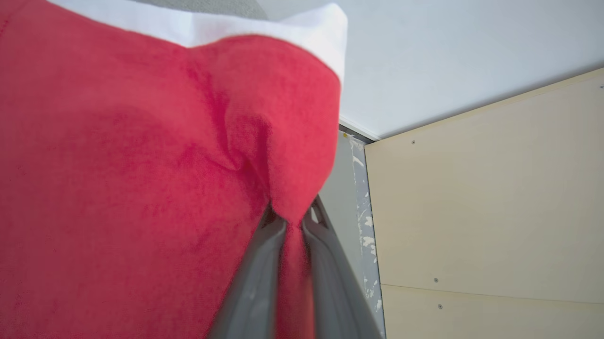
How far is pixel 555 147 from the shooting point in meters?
0.434

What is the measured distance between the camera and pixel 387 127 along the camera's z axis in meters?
0.726

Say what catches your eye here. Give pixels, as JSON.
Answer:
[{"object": "beige panel", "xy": [486, 203]}, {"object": "red garment", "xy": [142, 165]}]
